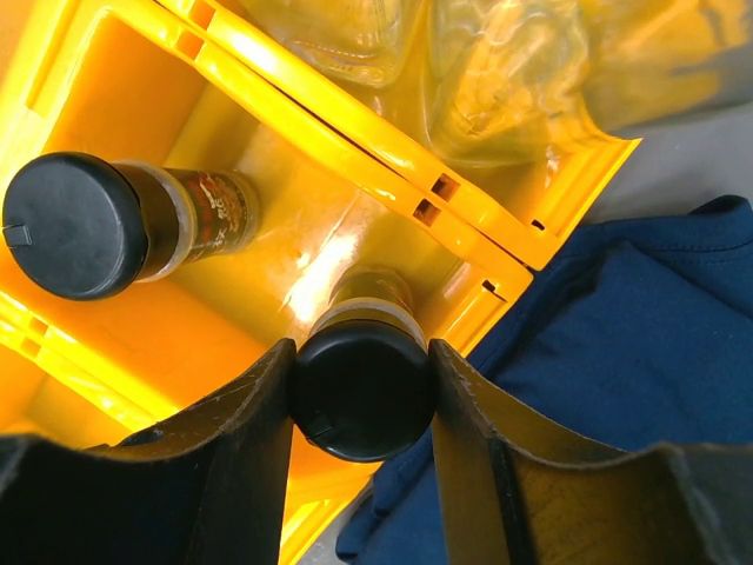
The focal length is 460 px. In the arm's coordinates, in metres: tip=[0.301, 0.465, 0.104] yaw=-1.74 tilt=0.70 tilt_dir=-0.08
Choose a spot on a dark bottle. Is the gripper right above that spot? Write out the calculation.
Dark bottle: pixel (92, 226)
Where the gripper would land: (364, 348)
Offset right in the picture ~ -0.070 m
Offset up in the picture ~ 0.039 m
Picture right, in the arm's axes = (cos(yaw), sin(yaw)) = (cos(-1.74), sin(-1.74)) = (-0.168, -0.986)
Picture up, in the arm's axes = (-sin(yaw), cos(yaw)) = (0.986, -0.168)
Move = offset right * picture right + offset up * picture up = -0.070 * (-0.168, -0.986) + 0.039 * (0.986, -0.168) = (0.050, 0.062) m
Target = tip + move = (0.301, 0.465) + (0.050, 0.062) = (0.351, 0.527) m
Distance to move = sqrt(0.050**2 + 0.062**2) = 0.080 m
Lined up (within 0.02 m)? 0.080 >= 0.02, so no
